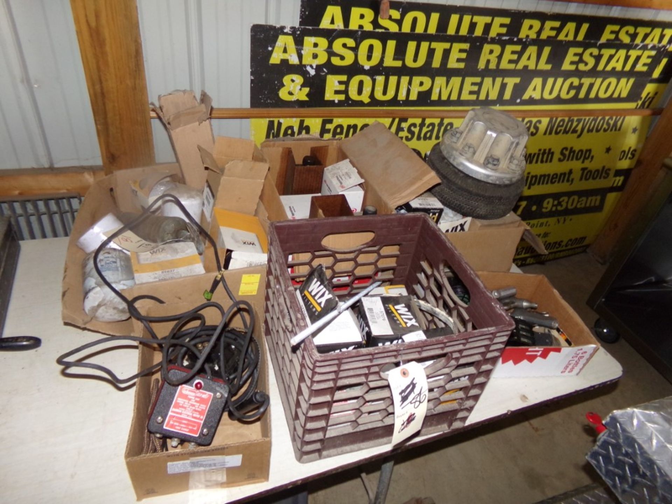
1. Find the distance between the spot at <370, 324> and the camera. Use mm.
About 855 millimetres.
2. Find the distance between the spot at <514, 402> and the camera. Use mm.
About 972 millimetres.
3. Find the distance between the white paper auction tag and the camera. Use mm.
About 739 millimetres.
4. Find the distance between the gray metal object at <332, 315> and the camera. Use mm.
About 754 millimetres.
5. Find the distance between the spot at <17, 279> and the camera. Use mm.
About 1079 millimetres.
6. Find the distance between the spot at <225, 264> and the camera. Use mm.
About 1004 millimetres.
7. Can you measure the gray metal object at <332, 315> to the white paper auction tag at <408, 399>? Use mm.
About 153 millimetres.
